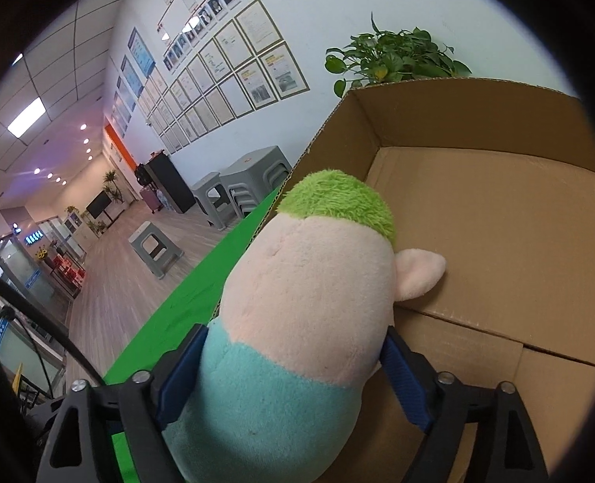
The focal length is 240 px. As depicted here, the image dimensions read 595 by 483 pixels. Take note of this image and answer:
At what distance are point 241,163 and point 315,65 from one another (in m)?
0.691

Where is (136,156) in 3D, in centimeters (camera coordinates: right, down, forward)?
(-311.9, -172.8, 376.2)

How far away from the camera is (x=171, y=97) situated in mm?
1842

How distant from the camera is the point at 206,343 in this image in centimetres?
9.2

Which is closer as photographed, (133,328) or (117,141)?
(133,328)

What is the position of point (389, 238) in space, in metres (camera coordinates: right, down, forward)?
(0.046, -0.002, 0.115)

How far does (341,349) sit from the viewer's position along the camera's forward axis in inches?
3.32

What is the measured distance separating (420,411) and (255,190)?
1.250m

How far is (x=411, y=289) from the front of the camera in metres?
0.118

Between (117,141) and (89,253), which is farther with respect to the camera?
(89,253)

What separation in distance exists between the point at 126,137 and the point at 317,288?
496.4 centimetres

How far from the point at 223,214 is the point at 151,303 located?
3.515 feet

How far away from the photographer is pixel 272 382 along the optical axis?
7.5 centimetres

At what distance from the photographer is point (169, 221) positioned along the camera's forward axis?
3.185 metres

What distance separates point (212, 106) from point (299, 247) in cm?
202.9

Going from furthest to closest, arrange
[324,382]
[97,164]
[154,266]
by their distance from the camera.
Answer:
[97,164], [154,266], [324,382]

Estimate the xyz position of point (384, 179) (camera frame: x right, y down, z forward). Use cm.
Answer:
(8.9, -6.4, 23.2)

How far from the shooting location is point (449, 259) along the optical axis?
15.0 cm

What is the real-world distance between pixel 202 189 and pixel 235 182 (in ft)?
3.154

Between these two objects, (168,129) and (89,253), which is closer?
(168,129)

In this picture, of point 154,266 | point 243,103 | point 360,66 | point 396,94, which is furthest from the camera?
point 154,266

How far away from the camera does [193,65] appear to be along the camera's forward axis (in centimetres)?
138.6

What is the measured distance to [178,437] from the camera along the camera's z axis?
6.6 centimetres
